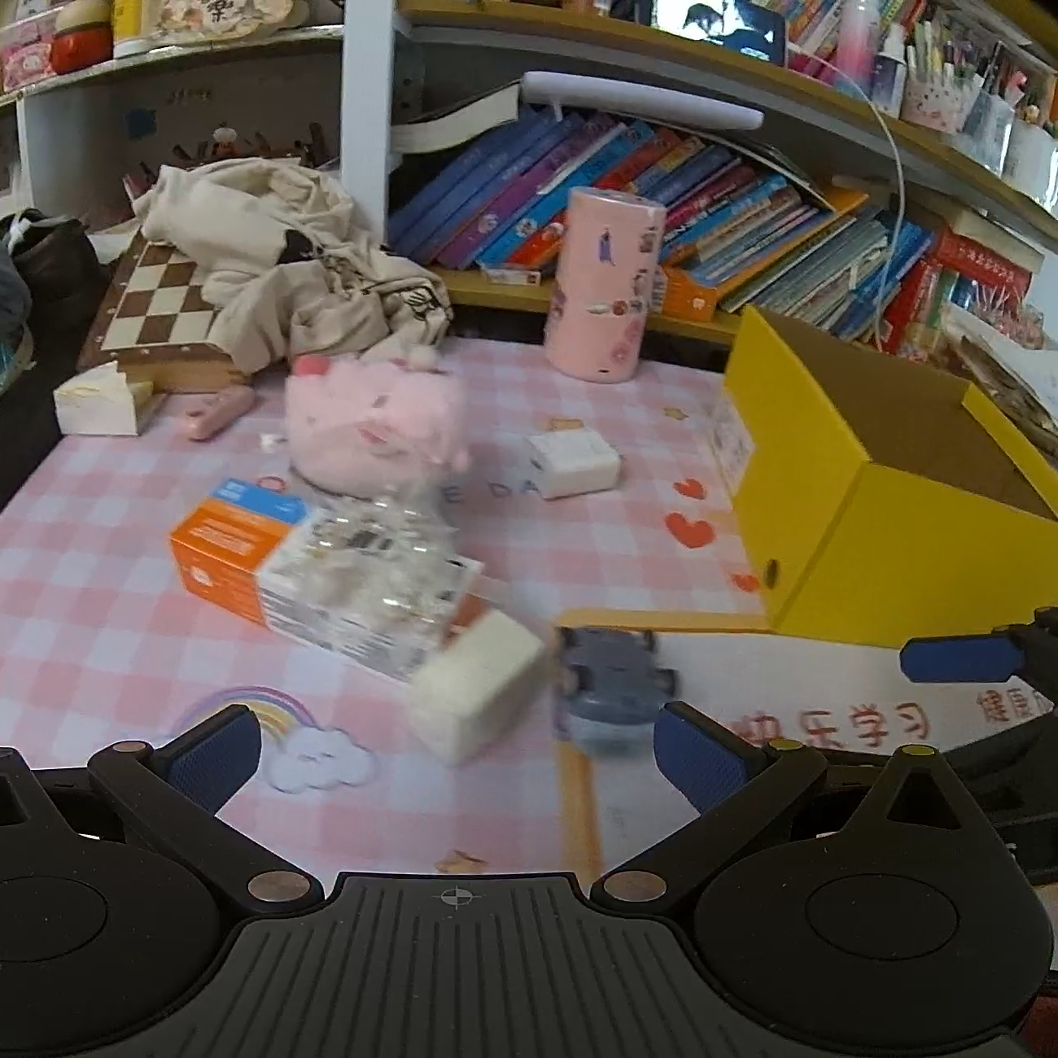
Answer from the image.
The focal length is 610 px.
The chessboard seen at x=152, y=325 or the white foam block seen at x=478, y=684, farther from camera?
I think the chessboard.
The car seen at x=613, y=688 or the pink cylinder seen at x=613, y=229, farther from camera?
I think the pink cylinder.
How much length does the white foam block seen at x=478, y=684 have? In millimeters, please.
My estimate is 63 millimeters.
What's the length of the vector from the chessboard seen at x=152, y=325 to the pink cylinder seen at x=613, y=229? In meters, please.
Close to 0.372 meters.
